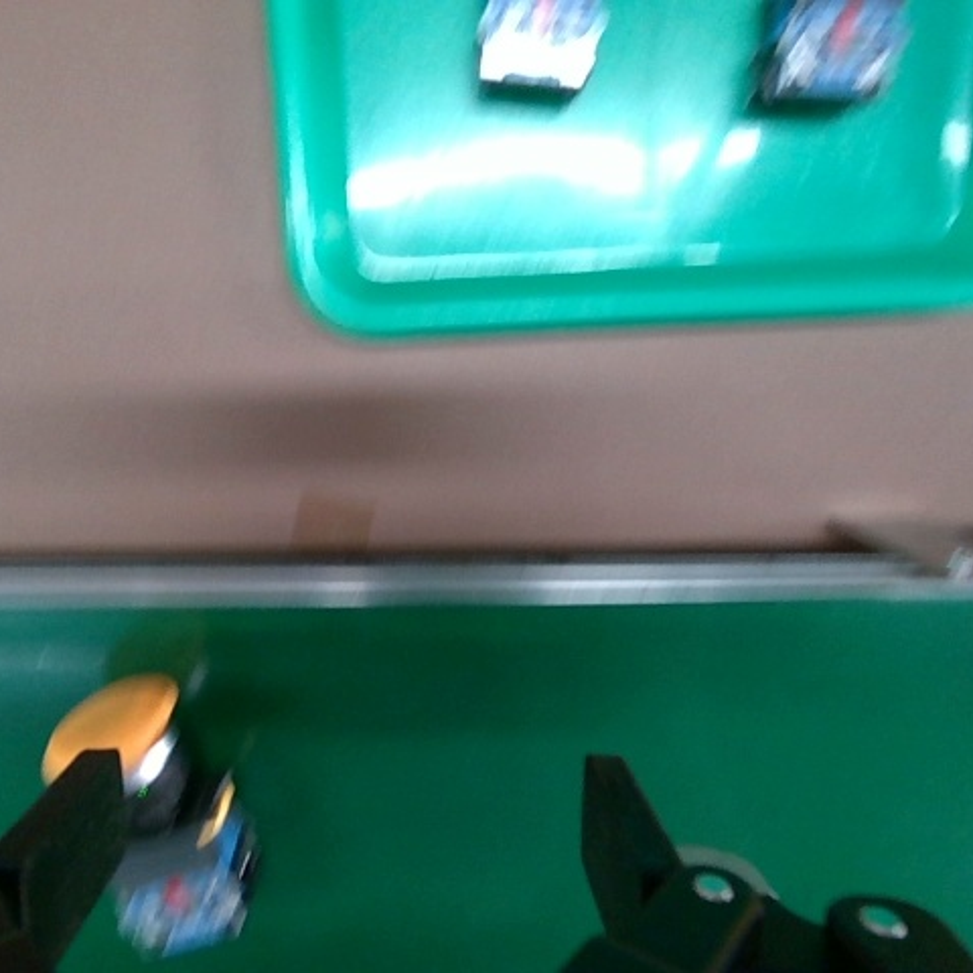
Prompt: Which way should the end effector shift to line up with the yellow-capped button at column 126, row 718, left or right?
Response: left

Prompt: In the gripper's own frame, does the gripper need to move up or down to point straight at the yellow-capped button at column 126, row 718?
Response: down

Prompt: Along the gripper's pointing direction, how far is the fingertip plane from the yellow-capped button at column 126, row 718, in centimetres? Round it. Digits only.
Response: 8

